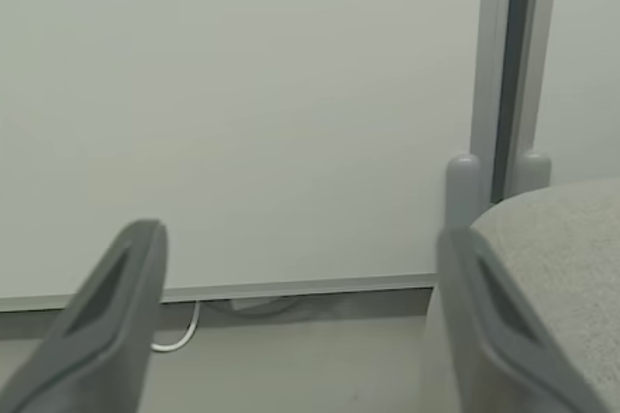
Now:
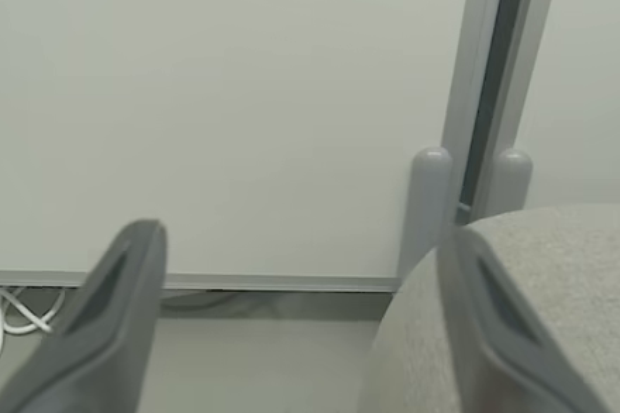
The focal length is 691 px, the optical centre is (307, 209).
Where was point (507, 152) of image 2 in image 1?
[528, 154]
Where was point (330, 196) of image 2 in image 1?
[376, 204]
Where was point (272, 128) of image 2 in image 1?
[323, 150]
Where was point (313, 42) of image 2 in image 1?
[352, 74]
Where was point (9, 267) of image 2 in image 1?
hidden
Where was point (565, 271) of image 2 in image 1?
[569, 225]
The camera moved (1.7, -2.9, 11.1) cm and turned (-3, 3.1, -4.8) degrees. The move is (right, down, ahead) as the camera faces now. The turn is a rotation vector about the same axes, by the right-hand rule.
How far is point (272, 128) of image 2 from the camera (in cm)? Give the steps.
Same point in image 1: (323, 150)
Lens distortion: small
Without the rotation = (323, 150) rotated by (3, -3.1, 4.8) degrees = (292, 113)
Disparity in x = 292 − 272 = 20 px
Pixels from centre = 292 − 307 = -15 px
Depth = (focal length × move right − pixels from centre × move ahead) ÷ disparity = (691 × 1.7 − (-15) × 11.1) ÷ 20 = (1174.7 − (-166.5)) ÷ 20 = 1341.2 ÷ 20 = 67.1 cm
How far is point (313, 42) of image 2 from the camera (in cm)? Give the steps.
Same point in image 1: (352, 74)
Lens distortion: small
Without the rotation = (352, 74) rotated by (3, -3.1, 4.8) degrees = (328, 39)
Disparity in x = 328 − 313 = 15 px
Pixels from centre = 328 − 307 = 21 px
Depth = (focal length × move right − pixels from centre × move ahead) ÷ disparity = (691 × 1.7 − 21 × 11.1) ÷ 15 = (1174.7 − 233.1) ÷ 15 = 941.6 ÷ 15 = 62.8 cm
